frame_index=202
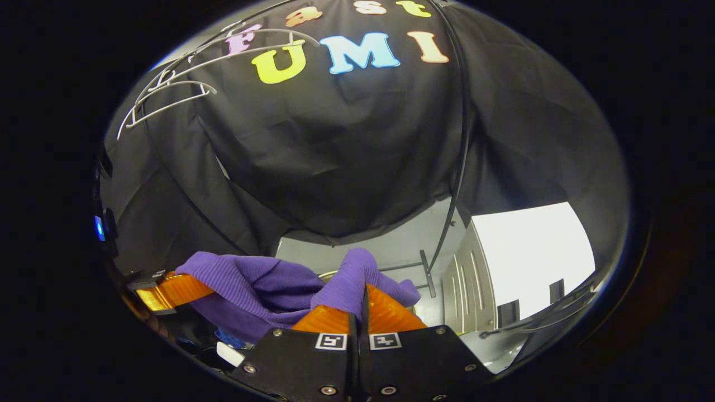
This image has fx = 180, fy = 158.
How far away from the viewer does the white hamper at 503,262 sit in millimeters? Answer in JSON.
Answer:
{"estimate_mm": 321}
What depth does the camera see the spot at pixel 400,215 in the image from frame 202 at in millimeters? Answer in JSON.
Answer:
{"estimate_mm": 1162}
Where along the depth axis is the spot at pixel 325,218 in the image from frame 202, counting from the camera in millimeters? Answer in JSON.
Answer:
{"estimate_mm": 1124}
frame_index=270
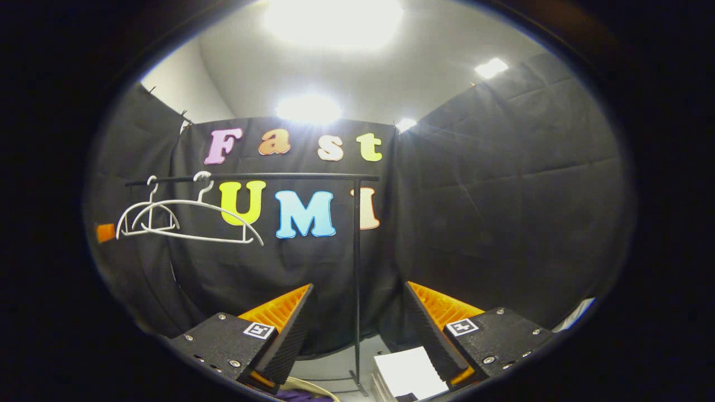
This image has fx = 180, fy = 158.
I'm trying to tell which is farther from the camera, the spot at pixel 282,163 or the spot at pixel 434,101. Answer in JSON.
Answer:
{"estimate": "spot at pixel 434,101"}
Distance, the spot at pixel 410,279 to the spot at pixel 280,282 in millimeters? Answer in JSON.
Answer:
{"estimate_mm": 795}
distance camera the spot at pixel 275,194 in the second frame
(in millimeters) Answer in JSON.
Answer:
{"estimate_mm": 1014}
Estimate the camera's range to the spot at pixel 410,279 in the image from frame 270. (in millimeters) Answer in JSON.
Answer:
{"estimate_mm": 1010}
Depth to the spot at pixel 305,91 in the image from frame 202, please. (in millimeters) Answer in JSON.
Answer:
{"estimate_mm": 667}
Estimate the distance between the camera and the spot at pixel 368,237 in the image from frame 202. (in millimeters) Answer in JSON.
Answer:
{"estimate_mm": 1196}
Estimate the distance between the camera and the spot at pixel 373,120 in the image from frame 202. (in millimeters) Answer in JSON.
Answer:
{"estimate_mm": 766}
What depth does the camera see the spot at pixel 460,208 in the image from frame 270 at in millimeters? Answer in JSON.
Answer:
{"estimate_mm": 769}
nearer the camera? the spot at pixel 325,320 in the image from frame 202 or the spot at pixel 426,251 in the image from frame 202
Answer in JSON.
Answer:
{"estimate": "spot at pixel 325,320 in the image from frame 202"}
